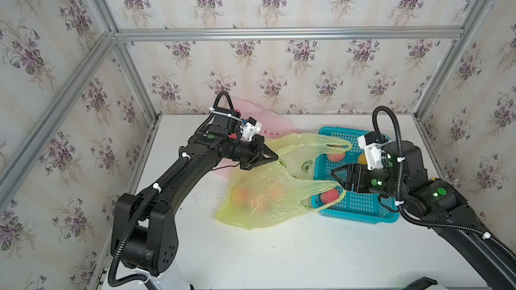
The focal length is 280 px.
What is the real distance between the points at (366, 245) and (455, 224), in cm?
43.2
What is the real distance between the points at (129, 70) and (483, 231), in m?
1.134
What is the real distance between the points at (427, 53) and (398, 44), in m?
0.120
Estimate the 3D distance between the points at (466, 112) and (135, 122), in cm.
124.8
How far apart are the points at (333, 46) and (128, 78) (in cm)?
77.5
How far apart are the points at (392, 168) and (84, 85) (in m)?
0.823
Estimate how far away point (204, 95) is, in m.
1.182
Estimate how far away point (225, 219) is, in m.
0.903
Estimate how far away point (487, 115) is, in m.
0.895
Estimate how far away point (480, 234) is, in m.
0.460
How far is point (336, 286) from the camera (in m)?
0.792
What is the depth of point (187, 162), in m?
0.557
